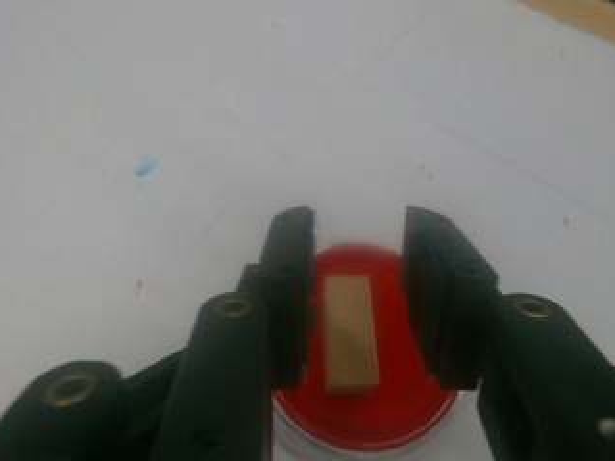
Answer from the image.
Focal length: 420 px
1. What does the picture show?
A dark two-fingered gripper is positioned around a tan rectangular block on a round red object, above a whitish surface with a few small marks.
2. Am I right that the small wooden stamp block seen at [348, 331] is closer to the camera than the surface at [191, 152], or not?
Yes.
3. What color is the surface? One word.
White
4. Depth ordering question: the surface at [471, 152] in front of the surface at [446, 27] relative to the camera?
Yes.
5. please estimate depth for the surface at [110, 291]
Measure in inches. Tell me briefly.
That's 6.7 inches.
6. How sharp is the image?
The image is somewhat soft and slightly blurry.
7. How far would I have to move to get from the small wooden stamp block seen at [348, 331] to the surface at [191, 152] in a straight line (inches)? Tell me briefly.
~5.0 inches
